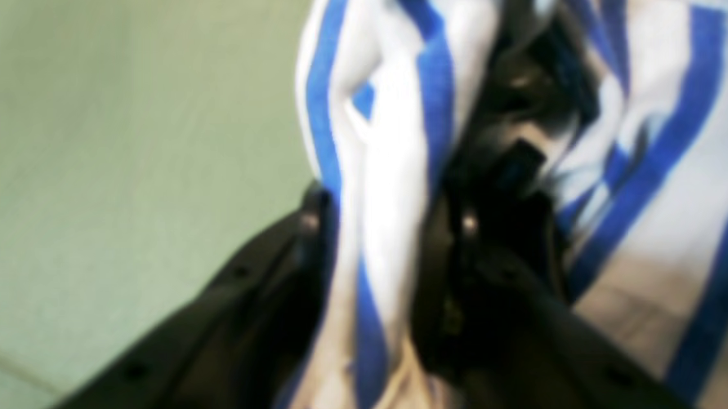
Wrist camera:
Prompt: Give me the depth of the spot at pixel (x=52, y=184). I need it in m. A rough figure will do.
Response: Approx. 0.19 metres

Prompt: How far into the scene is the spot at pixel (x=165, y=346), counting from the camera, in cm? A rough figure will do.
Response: Approx. 7 centimetres

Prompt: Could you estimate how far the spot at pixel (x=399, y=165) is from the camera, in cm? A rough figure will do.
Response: Approx. 9 centimetres

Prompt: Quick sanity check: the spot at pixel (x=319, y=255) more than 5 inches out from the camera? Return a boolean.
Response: False

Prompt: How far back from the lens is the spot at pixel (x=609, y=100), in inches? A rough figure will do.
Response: Approx. 4 inches

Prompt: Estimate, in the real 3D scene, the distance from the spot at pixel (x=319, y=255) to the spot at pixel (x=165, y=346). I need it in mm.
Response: Approx. 34 millimetres

